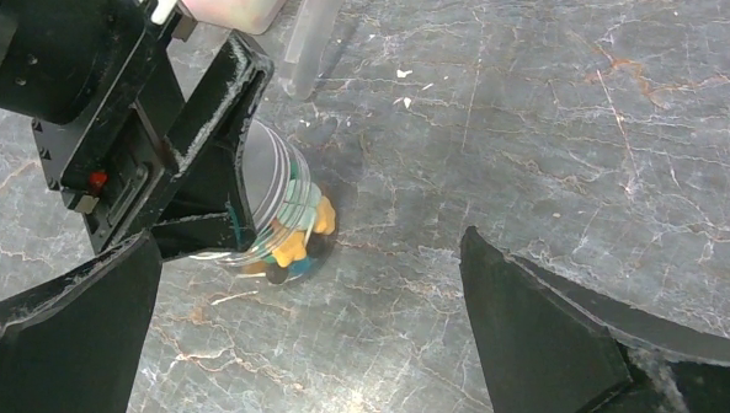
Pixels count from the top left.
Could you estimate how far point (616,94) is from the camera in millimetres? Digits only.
321
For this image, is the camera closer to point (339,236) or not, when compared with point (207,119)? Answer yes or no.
no
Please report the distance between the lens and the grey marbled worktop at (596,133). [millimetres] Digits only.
314
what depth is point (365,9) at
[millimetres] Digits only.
409
